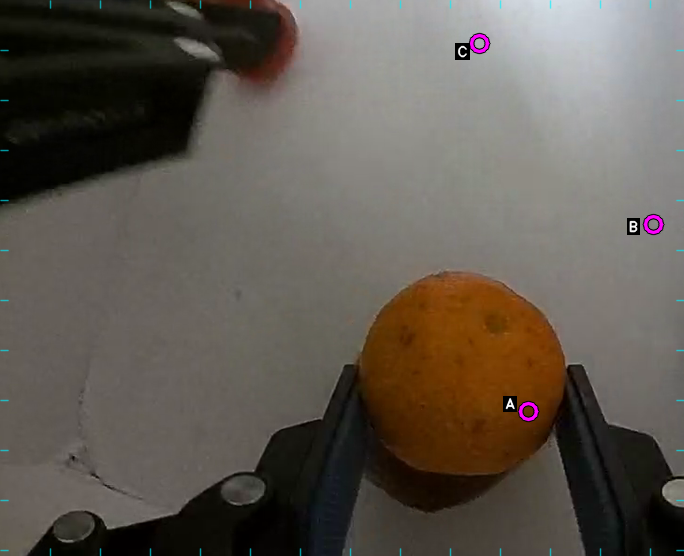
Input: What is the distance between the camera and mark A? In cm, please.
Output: Roughly 10.2 cm.
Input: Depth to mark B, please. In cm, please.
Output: That's 18.8 cm.
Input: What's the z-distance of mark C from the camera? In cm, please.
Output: 22.6 cm, roughly.
